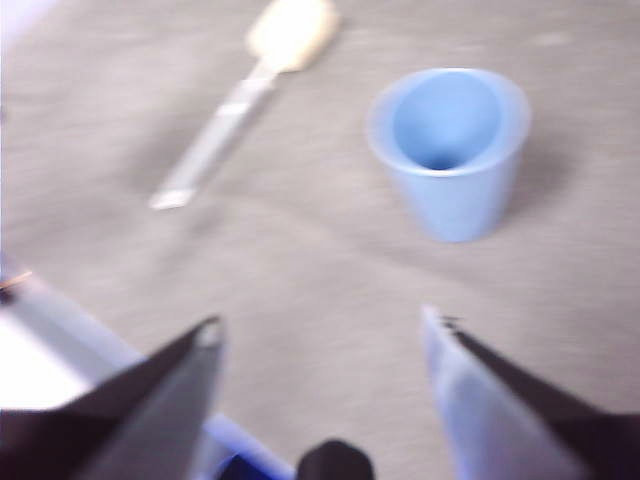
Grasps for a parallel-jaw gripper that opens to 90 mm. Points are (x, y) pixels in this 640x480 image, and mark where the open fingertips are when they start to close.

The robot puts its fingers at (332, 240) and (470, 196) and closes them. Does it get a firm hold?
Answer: No

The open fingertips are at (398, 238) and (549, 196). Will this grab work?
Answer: No

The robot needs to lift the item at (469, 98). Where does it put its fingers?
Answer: [[374, 155], [519, 139]]

